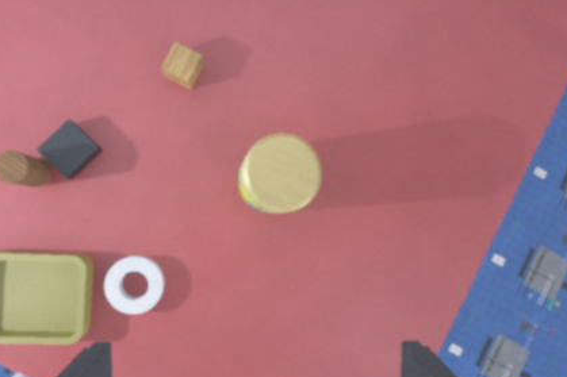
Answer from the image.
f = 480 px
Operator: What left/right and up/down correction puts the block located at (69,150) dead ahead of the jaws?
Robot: That's 198 mm to the left and 75 mm up.
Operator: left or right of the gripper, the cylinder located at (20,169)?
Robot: Left, judging by the image.
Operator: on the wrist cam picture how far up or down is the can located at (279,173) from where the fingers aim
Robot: Should be 52 mm up.
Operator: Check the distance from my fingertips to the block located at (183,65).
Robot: That's about 427 mm.
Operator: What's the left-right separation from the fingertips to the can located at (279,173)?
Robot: 20 mm to the right, more or less.
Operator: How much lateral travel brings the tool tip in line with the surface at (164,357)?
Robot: Looks like 104 mm to the left.
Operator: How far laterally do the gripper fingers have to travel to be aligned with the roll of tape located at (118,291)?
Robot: 149 mm to the left, approximately.
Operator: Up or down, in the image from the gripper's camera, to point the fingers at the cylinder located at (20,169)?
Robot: That's a move up.
